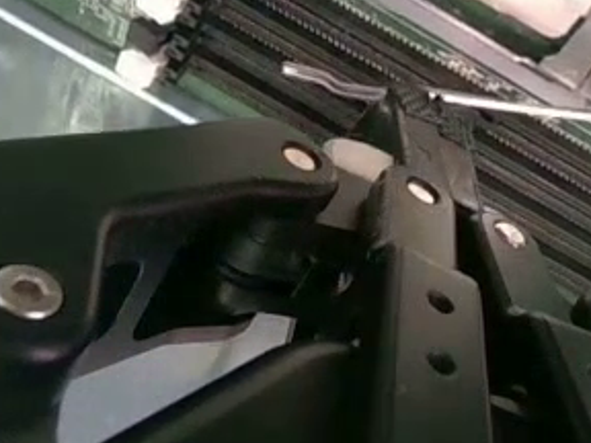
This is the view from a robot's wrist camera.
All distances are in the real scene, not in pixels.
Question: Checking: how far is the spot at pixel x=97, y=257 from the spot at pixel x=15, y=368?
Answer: 15 mm

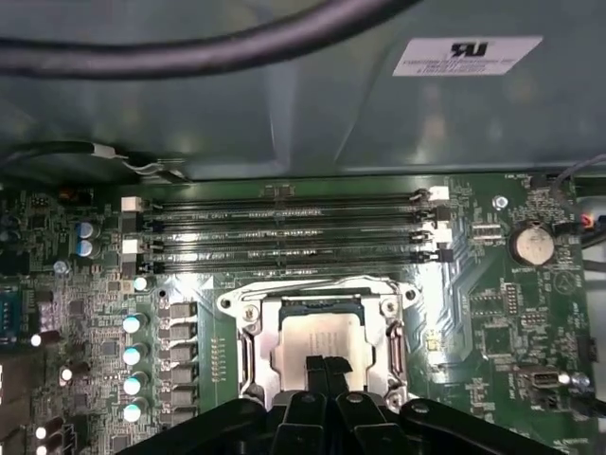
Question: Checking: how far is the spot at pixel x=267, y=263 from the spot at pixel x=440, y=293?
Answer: 91 mm

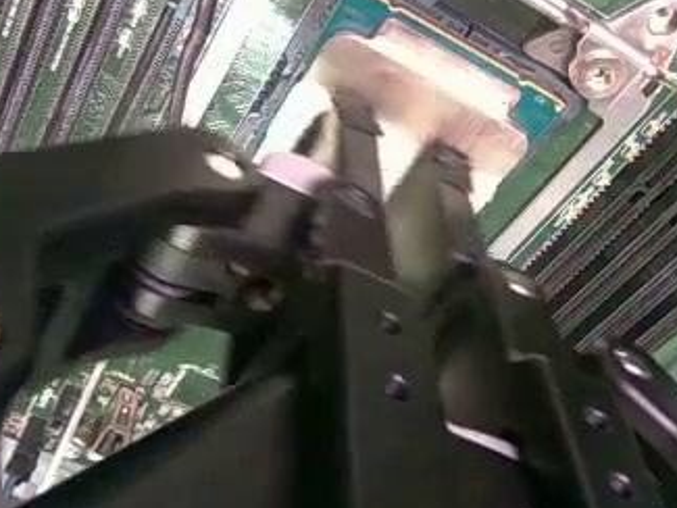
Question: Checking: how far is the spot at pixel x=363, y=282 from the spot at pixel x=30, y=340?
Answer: 40 mm

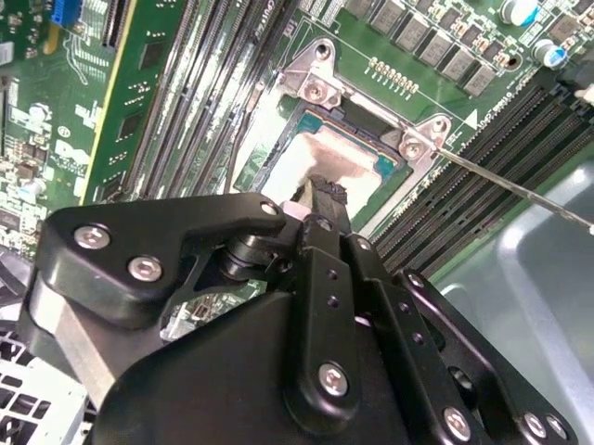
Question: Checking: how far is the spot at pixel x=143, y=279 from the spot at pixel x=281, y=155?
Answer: 100 mm

